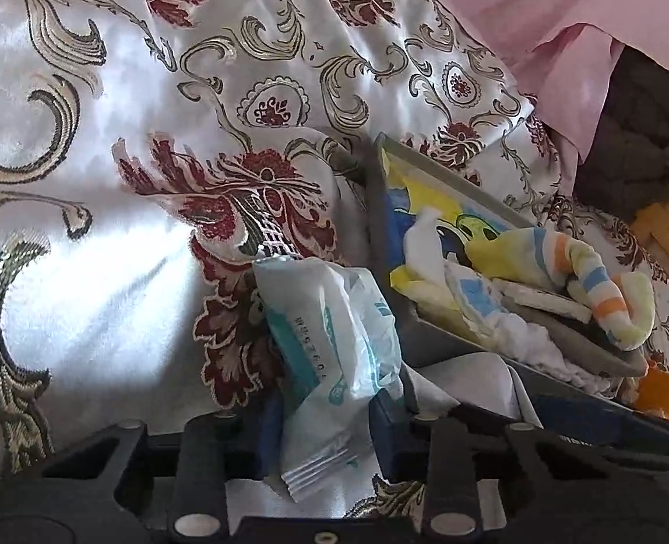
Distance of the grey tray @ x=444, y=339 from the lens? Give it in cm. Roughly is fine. 22 centimeters
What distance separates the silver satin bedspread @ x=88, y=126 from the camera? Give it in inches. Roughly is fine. 6 inches
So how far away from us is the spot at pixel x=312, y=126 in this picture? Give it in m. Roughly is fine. 0.36 meters
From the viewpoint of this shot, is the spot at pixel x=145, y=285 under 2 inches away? no
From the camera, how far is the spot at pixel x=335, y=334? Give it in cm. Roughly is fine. 13 centimeters
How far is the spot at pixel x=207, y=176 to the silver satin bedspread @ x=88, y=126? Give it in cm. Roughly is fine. 9 centimeters
